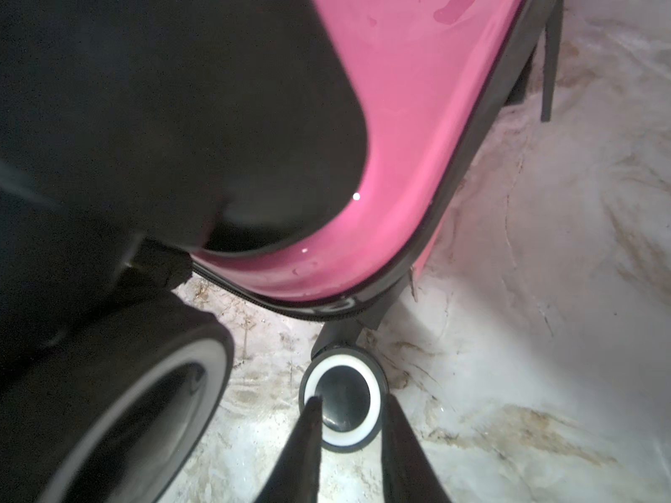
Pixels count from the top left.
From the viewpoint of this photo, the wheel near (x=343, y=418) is 17.1 cm away.
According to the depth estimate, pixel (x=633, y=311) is 16.4 cm from the camera.
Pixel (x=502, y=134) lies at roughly 23.3 cm from the camera.
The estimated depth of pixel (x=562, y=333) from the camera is 17.5 cm.
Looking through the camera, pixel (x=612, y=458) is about 14.9 cm away.
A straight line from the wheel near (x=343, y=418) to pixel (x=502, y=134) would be 24.0 cm long.
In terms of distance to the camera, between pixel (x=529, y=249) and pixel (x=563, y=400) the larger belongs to pixel (x=529, y=249).
